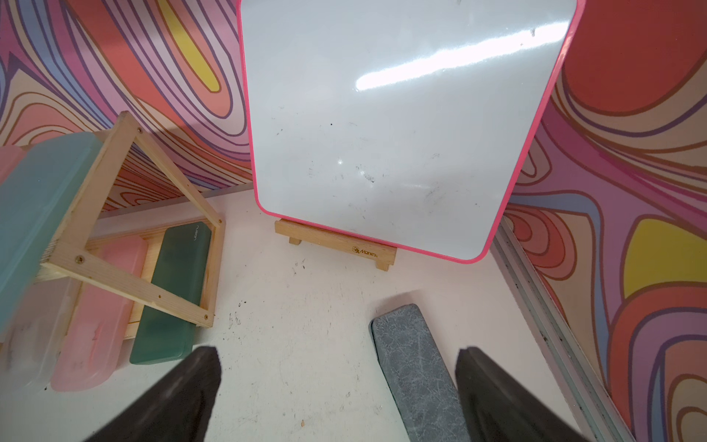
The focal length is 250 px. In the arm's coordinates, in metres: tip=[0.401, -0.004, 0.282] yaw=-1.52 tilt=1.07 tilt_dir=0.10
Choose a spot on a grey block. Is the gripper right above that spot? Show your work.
Grey block: at (418, 378)
Going straight down, the gripper lands at: (361, 392)
Error right in the image ≈ 0.069 m
Error up in the image ≈ 0.013 m
Image right, in the arm's axes = (cos(yaw), sin(yaw)) = (cos(-1.52), sin(-1.52)) = (0.051, -0.999)
Image up, in the arm's axes = (-sin(yaw), cos(yaw)) = (0.999, 0.051)
Move = error right × image right + error up × image up = 0.069 × (0.051, -0.999) + 0.013 × (0.999, 0.051) = (0.017, -0.068) m
New position = tip + move = (0.401, -0.004) + (0.017, -0.068) = (0.418, -0.072) m
Distance to move = √(0.017² + (-0.068)²) = 0.070 m
Lined up (within 0.02 m)? 0.070 ≥ 0.02, so no
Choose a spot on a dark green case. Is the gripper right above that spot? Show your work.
Dark green case: at (165, 333)
Going straight down, the gripper lands at: (361, 392)
Error right in the image ≈ -0.258 m
Error up in the image ≈ 0.060 m
Image right, in the arm's axes = (cos(yaw), sin(yaw)) = (cos(-1.52), sin(-1.52)) = (0.051, -0.999)
Image up, in the arm's axes = (-sin(yaw), cos(yaw)) = (0.999, 0.051)
Move = error right × image right + error up × image up = -0.258 × (0.051, -0.999) + 0.060 × (0.999, 0.051) = (0.047, 0.261) m
New position = tip + move = (0.401, -0.004) + (0.047, 0.261) = (0.448, 0.257) m
Distance to move = √(0.047² + 0.261²) = 0.265 m
Lined up (within 0.02 m)? 0.265 ≥ 0.02, so no
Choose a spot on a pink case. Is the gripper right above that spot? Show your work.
Pink case: at (87, 364)
Going straight down, the gripper lands at: (361, 392)
Error right in the image ≈ -0.365 m
Error up in the image ≈ 0.028 m
Image right, in the arm's axes = (cos(yaw), sin(yaw)) = (cos(-1.52), sin(-1.52)) = (0.051, -0.999)
Image up, in the arm's axes = (-sin(yaw), cos(yaw)) = (0.999, 0.051)
Move = error right × image right + error up × image up = -0.365 × (0.051, -0.999) + 0.028 × (0.999, 0.051) = (0.009, 0.366) m
New position = tip + move = (0.401, -0.004) + (0.009, 0.366) = (0.410, 0.362) m
Distance to move = √(0.009² + 0.366²) = 0.366 m
Lined up (within 0.02 m)? 0.366 ≥ 0.02, so no
